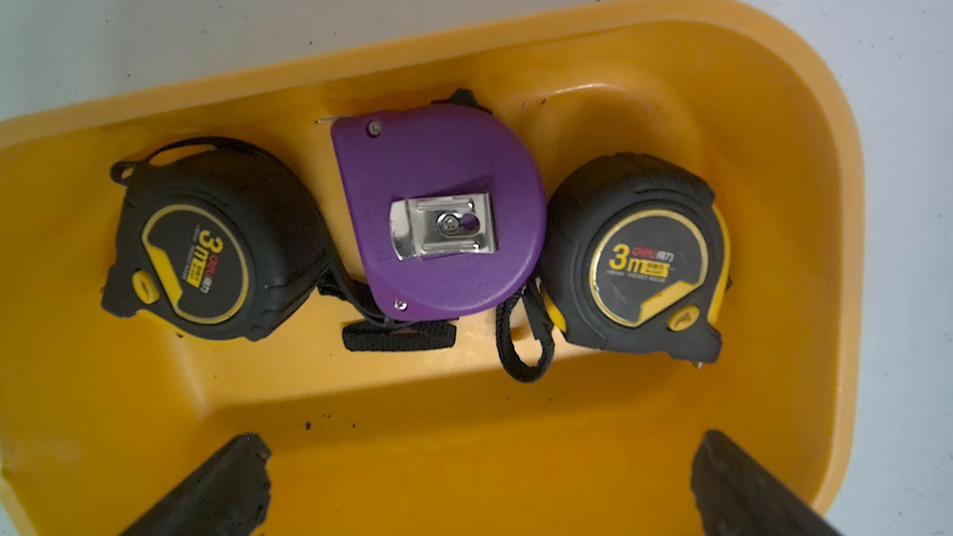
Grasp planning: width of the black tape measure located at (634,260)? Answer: 5.9 centimetres
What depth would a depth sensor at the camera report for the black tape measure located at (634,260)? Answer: 14.0 centimetres
